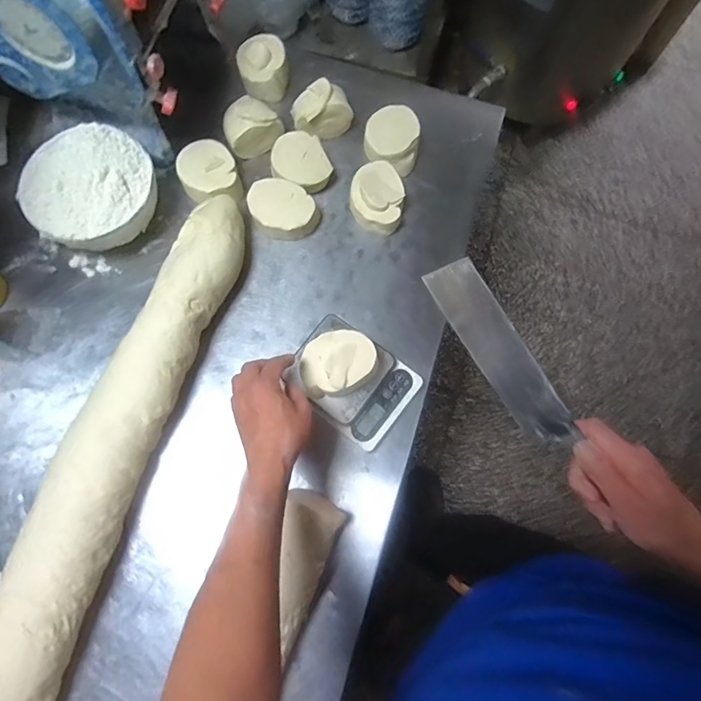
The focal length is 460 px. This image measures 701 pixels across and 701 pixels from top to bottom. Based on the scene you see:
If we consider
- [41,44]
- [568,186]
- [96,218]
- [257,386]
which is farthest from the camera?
[568,186]

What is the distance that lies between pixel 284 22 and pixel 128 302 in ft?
4.455

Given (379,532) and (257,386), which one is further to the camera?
(379,532)

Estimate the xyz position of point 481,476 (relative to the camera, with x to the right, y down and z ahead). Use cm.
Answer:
(42.1, 40.6, 147.7)

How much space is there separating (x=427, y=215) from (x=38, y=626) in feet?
2.498

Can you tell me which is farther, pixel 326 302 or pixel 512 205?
pixel 512 205

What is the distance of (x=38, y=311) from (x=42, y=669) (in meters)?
0.485

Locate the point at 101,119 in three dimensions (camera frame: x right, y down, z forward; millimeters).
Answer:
(-402, -373, 741)

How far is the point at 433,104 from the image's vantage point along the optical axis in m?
0.836

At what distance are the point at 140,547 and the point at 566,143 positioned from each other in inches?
81.34

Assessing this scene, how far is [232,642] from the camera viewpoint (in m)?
0.320

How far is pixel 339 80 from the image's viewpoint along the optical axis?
0.849 m

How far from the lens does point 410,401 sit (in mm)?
666

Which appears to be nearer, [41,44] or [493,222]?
[41,44]

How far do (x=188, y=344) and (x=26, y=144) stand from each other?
55.8cm

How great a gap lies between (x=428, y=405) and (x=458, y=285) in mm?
1138

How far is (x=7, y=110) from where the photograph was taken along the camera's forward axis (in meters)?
0.793

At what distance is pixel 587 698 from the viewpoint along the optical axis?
268mm

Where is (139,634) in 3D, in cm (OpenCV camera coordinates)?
(-27.3, 36.9, 59.6)

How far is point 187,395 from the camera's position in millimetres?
674

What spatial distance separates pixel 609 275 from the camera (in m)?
1.737

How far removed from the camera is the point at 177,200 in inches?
30.58

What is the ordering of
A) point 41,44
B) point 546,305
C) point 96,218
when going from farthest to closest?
point 546,305, point 96,218, point 41,44
